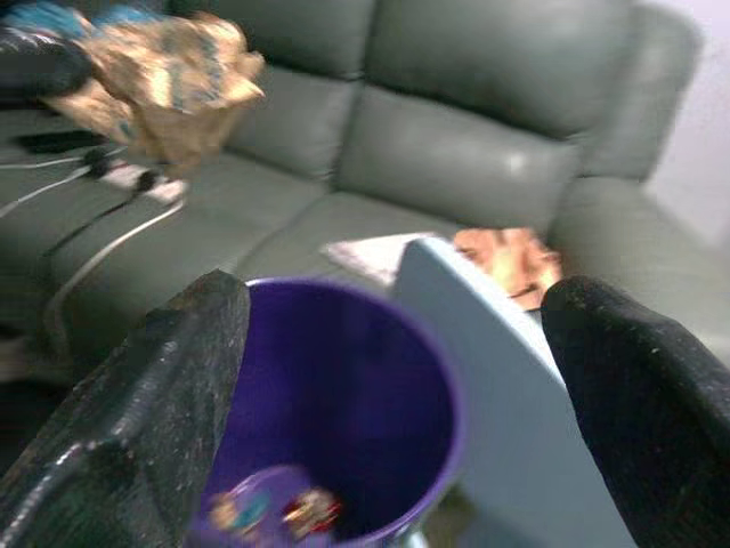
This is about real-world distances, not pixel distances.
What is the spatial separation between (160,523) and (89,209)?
91.8cm

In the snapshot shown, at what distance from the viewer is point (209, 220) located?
0.877m

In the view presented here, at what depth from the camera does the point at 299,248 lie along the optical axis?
0.854 m

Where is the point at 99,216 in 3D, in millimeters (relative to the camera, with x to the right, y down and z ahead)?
(-473, -101, 828)

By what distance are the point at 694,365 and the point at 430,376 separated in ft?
1.332

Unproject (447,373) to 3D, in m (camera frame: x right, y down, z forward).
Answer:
(0.079, 0.095, 0.432)

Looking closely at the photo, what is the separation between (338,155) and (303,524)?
79.0 cm

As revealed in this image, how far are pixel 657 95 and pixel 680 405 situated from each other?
3.802 ft

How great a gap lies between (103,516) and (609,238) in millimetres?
942

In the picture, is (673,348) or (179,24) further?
(179,24)

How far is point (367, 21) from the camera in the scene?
3.364ft

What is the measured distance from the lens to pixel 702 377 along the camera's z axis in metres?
0.061

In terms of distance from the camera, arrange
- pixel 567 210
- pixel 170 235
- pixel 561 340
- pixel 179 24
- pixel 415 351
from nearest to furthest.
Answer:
1. pixel 561 340
2. pixel 179 24
3. pixel 415 351
4. pixel 170 235
5. pixel 567 210

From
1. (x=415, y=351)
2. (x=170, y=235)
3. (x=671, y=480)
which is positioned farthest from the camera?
(x=170, y=235)

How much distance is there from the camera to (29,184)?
864 millimetres

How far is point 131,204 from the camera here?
2.843 ft

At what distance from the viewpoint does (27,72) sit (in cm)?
21.3

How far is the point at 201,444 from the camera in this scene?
7.5 cm

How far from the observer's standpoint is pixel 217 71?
0.843 feet

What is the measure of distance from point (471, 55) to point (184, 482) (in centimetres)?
104.8

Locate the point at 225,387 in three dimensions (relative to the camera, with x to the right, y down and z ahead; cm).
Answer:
(-2.6, 2.2, 8.7)

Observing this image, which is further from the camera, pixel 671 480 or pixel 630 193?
pixel 630 193

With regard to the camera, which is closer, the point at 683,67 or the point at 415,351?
the point at 415,351
